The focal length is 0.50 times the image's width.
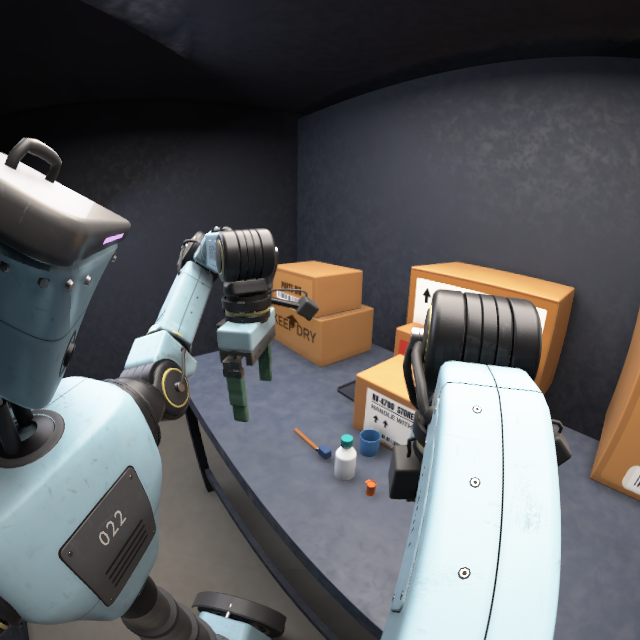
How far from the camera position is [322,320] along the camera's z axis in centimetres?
131.6

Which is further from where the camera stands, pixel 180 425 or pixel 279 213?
pixel 279 213

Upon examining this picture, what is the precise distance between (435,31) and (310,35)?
632 mm

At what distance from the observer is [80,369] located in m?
1.98

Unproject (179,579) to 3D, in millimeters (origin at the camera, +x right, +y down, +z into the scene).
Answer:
(-659, 1217, 1035)

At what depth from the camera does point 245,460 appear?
821 millimetres

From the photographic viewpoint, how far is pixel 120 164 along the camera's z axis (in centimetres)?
179.7

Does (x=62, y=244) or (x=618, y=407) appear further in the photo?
(x=618, y=407)

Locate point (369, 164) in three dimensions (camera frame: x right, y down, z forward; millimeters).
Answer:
(313, -983, 1828)

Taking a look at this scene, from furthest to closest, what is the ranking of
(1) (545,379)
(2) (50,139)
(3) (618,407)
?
(2) (50,139) > (1) (545,379) > (3) (618,407)

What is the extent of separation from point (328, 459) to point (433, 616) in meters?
0.84

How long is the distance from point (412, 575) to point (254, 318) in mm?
361

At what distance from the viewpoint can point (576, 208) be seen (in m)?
0.96

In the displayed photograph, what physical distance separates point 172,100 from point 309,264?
1801mm

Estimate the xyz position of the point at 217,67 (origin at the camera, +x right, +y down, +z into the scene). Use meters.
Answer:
(-0.635, -1.564, 1.460)

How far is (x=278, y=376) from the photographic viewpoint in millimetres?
1301

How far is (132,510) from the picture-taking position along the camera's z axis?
0.26m

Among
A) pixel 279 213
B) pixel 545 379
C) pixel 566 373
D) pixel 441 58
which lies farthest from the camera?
pixel 279 213

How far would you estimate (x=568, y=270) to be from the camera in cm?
105.1

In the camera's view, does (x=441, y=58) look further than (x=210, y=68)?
No

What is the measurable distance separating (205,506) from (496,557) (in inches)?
73.99

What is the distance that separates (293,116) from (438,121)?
1.65 meters

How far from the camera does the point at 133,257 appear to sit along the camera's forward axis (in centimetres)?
206.6
